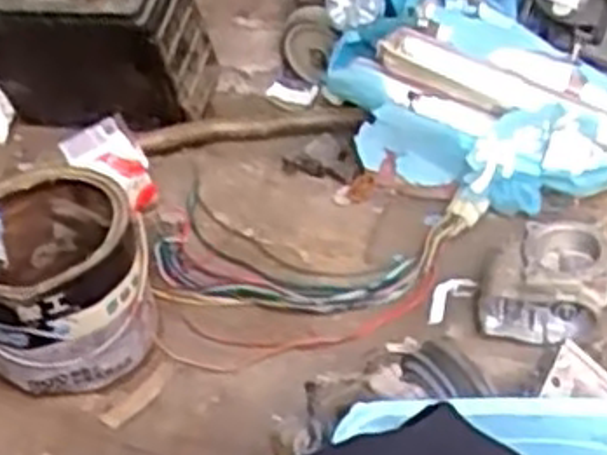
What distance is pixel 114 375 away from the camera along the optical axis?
1.00 meters

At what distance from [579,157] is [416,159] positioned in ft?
0.55

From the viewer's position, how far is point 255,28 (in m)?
1.43

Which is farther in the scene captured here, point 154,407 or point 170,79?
point 170,79

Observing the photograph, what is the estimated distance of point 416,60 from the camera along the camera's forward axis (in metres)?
1.09

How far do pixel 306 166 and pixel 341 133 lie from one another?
56mm

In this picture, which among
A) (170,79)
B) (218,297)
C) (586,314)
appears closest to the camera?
(586,314)

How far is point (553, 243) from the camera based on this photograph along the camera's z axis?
96.6 centimetres

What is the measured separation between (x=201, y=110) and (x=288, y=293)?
35.2 cm

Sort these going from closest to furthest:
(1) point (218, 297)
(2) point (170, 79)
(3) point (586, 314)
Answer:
1. (3) point (586, 314)
2. (1) point (218, 297)
3. (2) point (170, 79)

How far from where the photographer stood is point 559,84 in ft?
3.44

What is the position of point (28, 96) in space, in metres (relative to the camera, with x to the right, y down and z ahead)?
(-0.338, -0.161, 1.318)

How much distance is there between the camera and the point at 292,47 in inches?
53.50

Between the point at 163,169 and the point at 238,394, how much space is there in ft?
1.15

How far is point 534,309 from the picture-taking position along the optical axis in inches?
36.98

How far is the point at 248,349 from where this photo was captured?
1.02 m

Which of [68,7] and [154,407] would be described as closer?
[154,407]

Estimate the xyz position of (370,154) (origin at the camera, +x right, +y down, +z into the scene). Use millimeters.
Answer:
(71, -78, 1116)

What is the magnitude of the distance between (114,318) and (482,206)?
0.39m

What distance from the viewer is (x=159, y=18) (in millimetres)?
1222

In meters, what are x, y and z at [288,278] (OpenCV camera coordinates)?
(-0.015, 0.052, 1.084)

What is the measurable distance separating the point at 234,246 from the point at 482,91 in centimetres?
30.8
